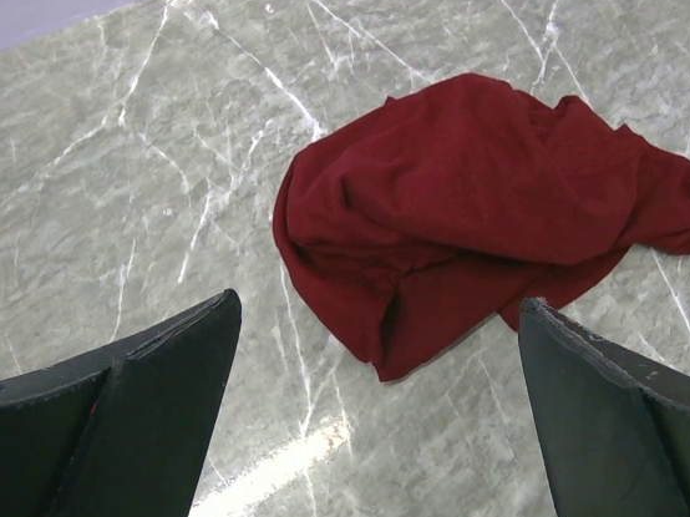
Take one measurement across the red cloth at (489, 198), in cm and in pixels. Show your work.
Physical size ≈ 28.4 cm
Endpoints: (293, 280), (639, 136)
Size in pixels = √((639 - 293)² + (280 - 136)²) = 375 px
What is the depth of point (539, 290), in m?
0.361
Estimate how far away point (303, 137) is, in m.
0.433
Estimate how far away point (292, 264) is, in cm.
34.3
